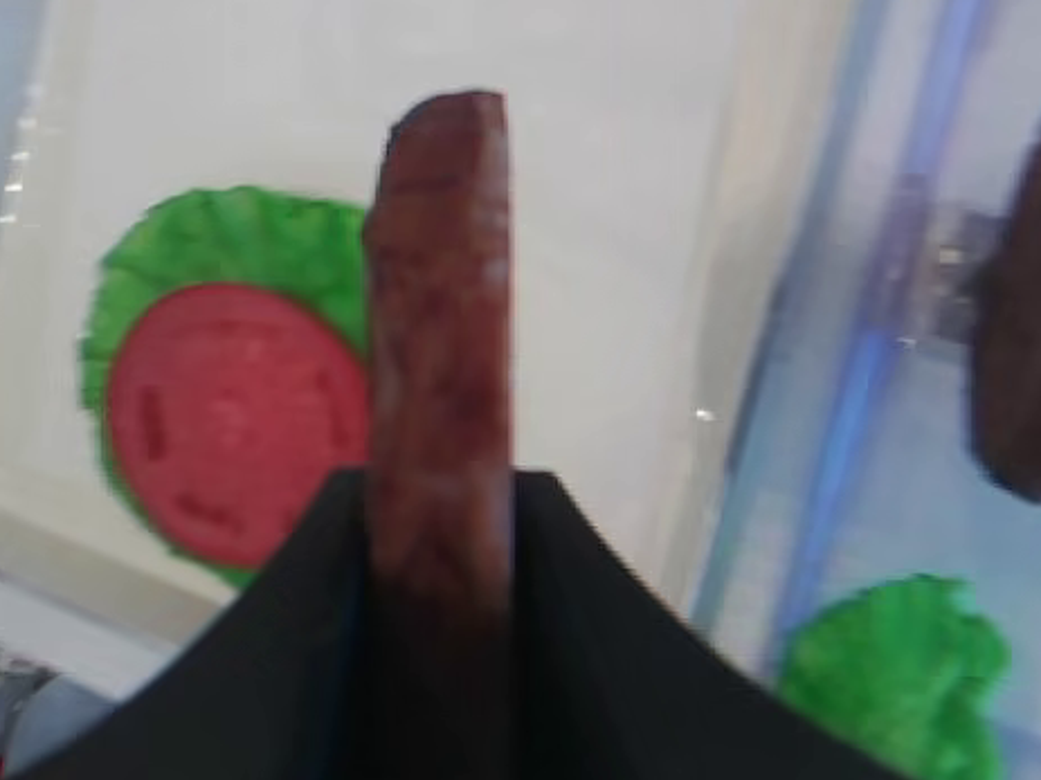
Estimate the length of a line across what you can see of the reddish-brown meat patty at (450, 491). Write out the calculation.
True size ≈ 1.2 cm
Endpoints: (367, 491), (511, 491)
Size in pixels = 511 − 367 = 144 px
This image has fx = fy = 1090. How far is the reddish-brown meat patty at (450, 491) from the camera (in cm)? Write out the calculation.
Depth = focal length × true size / size in pixels = 1090 × 1.2 / 144 = 9.1 cm
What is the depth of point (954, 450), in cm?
28.7
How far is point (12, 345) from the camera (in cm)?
36.4
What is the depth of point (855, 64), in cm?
29.1
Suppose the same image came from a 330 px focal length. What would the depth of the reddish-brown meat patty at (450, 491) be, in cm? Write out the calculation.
Depth = focal length × true size / size in pixels = 330 × 1.2 / 144 = 2.8 cm
